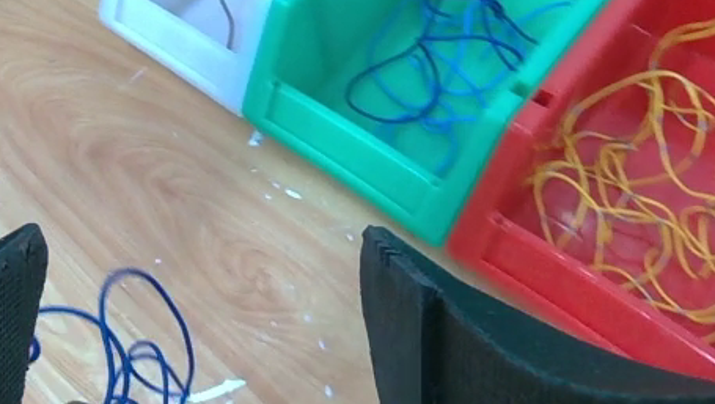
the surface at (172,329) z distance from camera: 33 cm
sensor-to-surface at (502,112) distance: 27 cm
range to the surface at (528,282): 29 cm
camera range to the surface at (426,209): 30 cm
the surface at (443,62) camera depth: 38 cm
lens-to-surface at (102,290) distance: 34 cm
